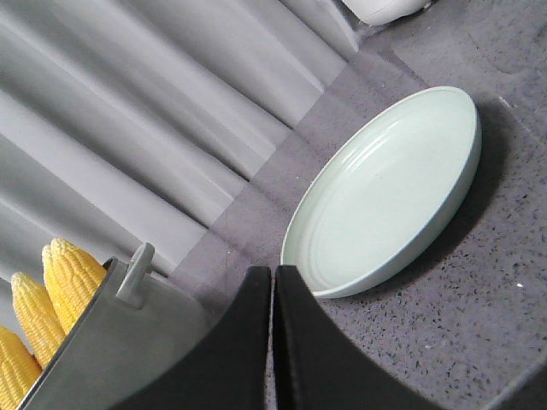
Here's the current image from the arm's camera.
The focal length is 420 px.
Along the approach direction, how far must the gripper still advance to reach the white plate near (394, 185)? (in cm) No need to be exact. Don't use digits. Twenty-two centimetres.
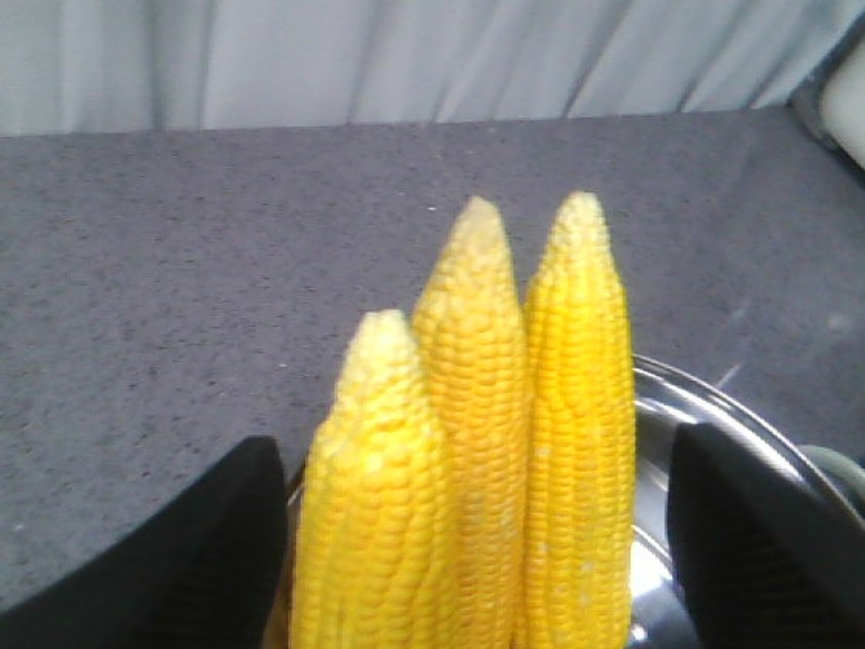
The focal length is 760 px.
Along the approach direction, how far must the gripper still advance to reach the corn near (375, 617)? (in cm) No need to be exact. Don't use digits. Six centimetres.
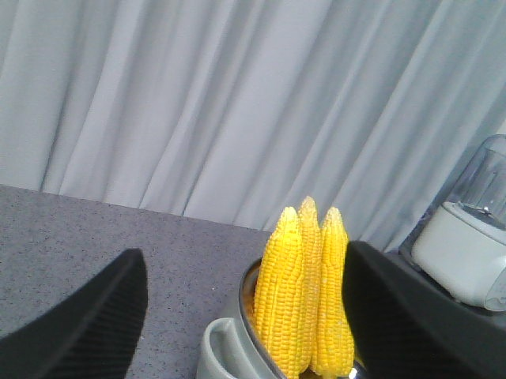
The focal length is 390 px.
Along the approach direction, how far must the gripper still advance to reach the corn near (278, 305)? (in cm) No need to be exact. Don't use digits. Eighteen centimetres.
